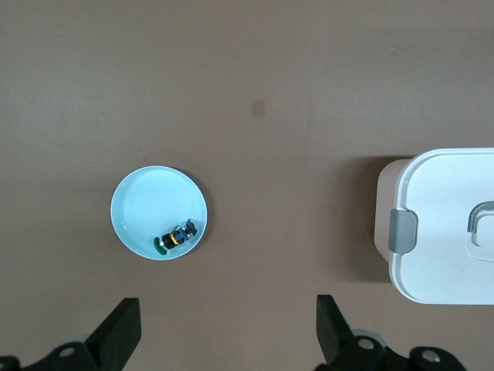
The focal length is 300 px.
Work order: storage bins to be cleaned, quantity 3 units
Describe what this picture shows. A robot gripper's view looks down on a plain brownish surface with a small dark, multicoloured object on a light blue plate and a closed white container off to the right.
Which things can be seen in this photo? A light blue plate, a small multicoloured toy-like object, a white lidded container and two black gripper fingers are in view.
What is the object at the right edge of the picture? It is a white lidded container with grey latches.
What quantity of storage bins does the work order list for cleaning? 3 units
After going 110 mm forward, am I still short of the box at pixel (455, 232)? yes
